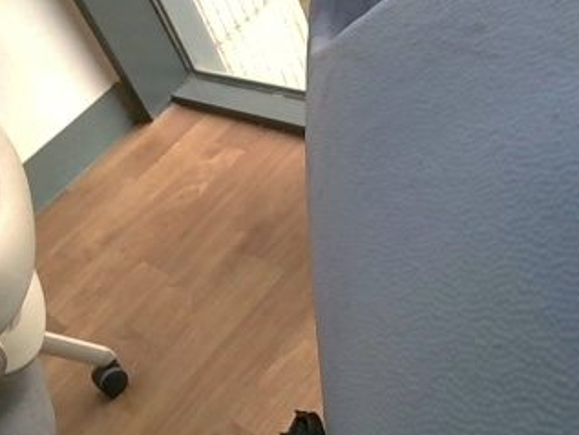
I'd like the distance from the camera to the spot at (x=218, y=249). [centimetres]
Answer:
130.1 centimetres
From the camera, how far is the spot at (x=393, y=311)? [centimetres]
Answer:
7.2 centimetres
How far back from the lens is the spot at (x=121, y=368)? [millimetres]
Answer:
1145 millimetres
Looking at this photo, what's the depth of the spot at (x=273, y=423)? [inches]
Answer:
38.7 inches
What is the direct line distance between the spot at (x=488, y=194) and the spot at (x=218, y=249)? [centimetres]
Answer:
124.6 centimetres
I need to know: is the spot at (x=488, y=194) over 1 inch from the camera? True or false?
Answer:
True
